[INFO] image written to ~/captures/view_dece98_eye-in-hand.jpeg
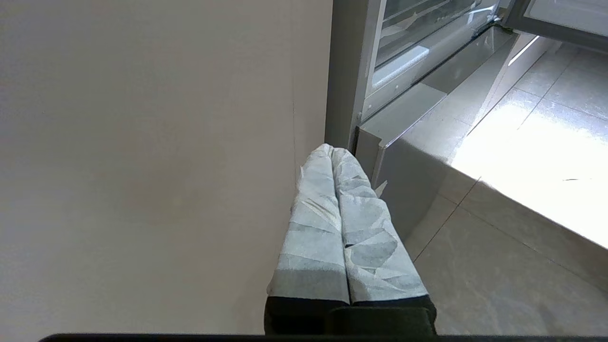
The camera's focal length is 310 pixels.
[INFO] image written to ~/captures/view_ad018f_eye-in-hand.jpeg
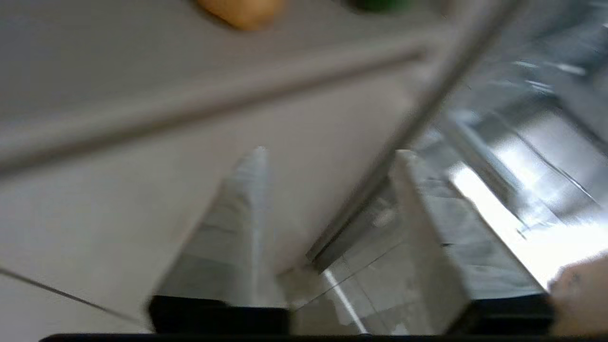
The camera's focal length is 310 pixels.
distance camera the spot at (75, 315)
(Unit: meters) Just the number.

0.521

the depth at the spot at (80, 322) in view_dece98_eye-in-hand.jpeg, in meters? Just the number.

0.258

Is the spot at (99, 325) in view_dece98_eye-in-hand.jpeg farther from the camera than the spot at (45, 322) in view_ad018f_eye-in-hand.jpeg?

No

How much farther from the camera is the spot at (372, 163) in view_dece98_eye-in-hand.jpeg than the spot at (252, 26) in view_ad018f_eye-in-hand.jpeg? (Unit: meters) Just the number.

0.237

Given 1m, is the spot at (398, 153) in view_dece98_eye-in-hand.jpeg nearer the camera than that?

Yes

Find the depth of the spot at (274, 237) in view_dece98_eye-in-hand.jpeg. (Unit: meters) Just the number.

0.419

